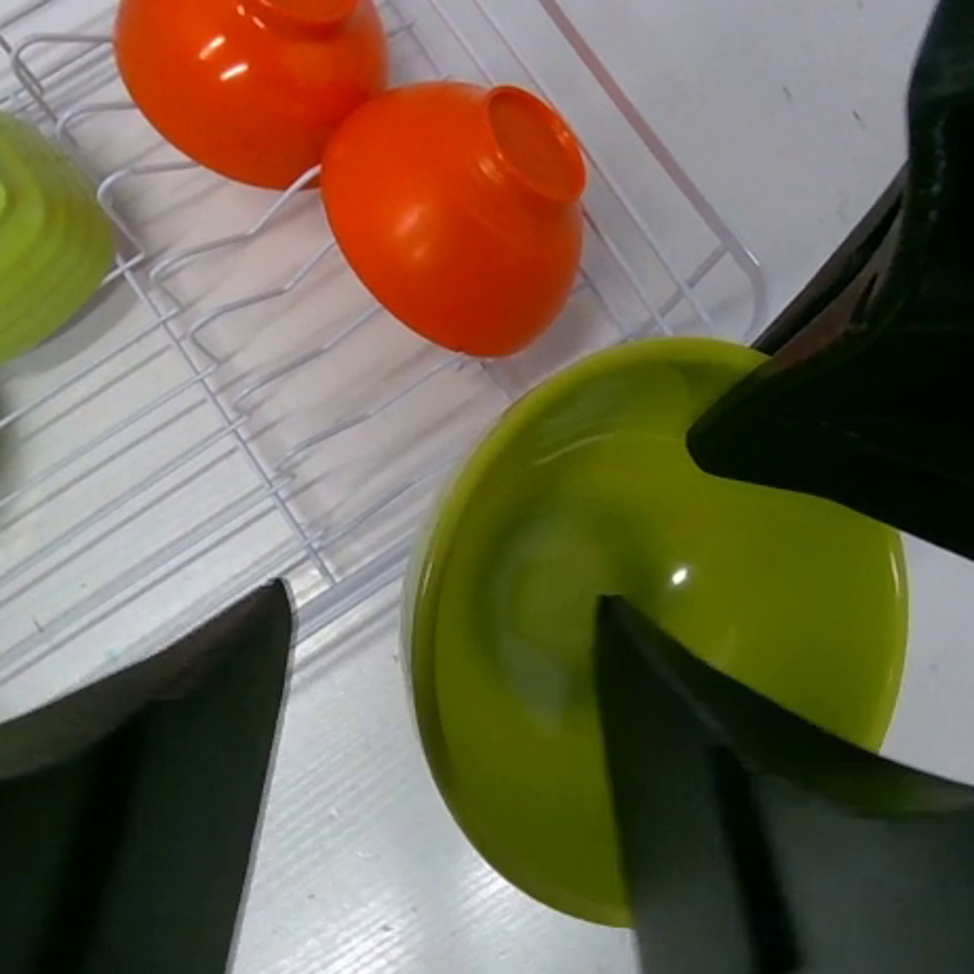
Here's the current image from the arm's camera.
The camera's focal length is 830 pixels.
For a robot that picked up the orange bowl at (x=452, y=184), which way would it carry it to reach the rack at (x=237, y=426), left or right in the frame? Left.
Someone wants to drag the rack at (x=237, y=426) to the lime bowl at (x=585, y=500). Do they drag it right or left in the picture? Right.
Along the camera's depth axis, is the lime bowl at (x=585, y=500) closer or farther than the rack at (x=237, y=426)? Closer.
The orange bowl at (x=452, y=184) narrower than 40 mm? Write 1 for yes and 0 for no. 0
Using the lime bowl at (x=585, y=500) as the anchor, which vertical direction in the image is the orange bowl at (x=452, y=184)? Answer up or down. Up.
